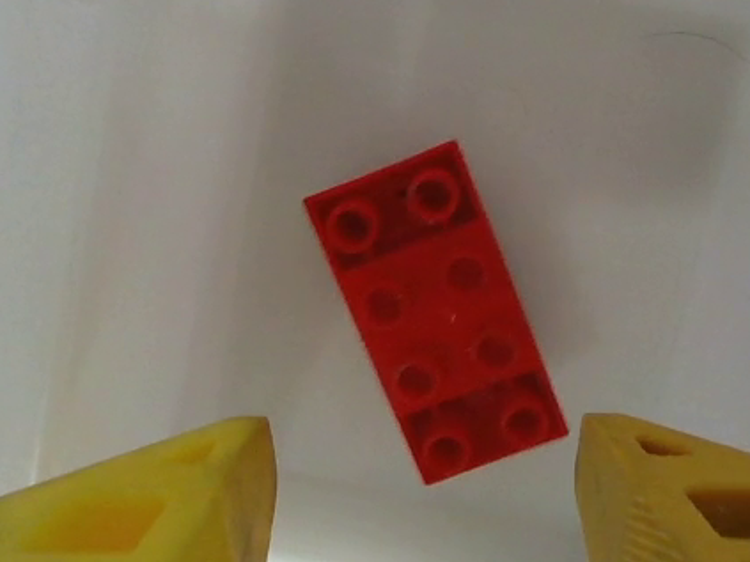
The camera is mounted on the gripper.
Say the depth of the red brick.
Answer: Around 13.4 centimeters.
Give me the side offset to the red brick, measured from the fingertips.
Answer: Right by 0.3 centimeters.
